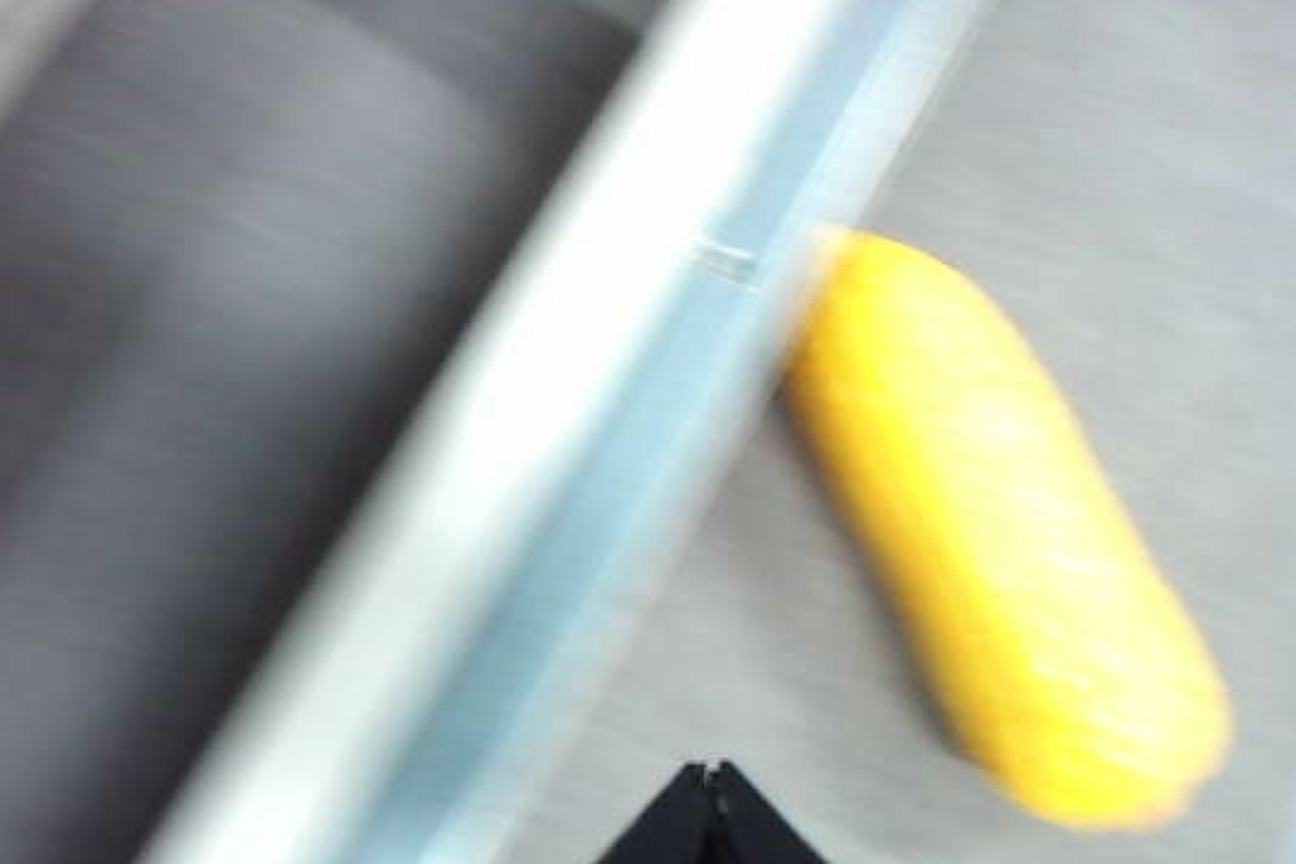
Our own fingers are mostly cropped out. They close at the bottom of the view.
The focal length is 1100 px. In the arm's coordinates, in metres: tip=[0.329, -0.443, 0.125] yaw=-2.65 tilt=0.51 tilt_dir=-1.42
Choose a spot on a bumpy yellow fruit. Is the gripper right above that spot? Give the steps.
Bumpy yellow fruit: pixel (1069, 666)
Spot straight below the gripper: (615, 778)
Offset right in the image ≈ 0.087 m
Offset up in the image ≈ 0.022 m
Image right, in the arm's axes = (cos(yaw), sin(yaw)) = (cos(-2.65), sin(-2.65)) = (-0.882, -0.472)
Image up, in the arm's axes = (-sin(yaw), cos(yaw)) = (0.472, -0.882)
Move = offset right × image right + offset up × image up = 0.087 × (-0.882, -0.472) + 0.022 × (0.472, -0.882) = (-0.066, -0.060) m
New position = tip + move = (0.329, -0.443) + (-0.066, -0.060) = (0.263, -0.503) m
Length of the move = √((-0.066)² + (-0.060)²) = 0.089 m
Lined up (within 0.02 m)? 0.089 ≥ 0.02, so no
